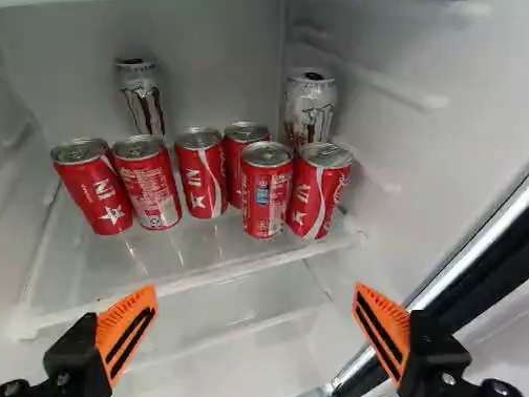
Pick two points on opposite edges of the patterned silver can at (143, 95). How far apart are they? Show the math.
Real size ~ 4.4 cm
Endpoints: (125, 99), (160, 93)
Size in the image = sqrt((160 - 125)**2 + (99 - 93)**2) = 36 px
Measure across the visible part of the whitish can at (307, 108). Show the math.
Real size ~ 5.7 cm
Endpoints: (285, 108), (334, 110)
Size in the image = sqrt((334 - 285)**2 + (110 - 108)**2) = 49 px
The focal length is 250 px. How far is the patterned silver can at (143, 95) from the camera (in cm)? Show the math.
Depth = focal length * real size / size in the image = 250 * 4.4 / 36 = 30.6 cm
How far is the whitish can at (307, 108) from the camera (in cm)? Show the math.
Depth = focal length * real size / size in the image = 250 * 5.7 / 49 = 29.1 cm
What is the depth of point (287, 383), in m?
0.547
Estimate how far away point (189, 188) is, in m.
0.305
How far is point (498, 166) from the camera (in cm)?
17.7
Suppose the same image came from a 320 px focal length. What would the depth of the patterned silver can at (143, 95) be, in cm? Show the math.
Depth = focal length * real size / size in the image = 320 * 4.4 / 36 = 39.1 cm
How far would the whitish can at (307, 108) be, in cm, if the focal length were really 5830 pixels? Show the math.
Depth = focal length * real size / size in the image = 5830 * 5.7 / 49 = 678.2 cm
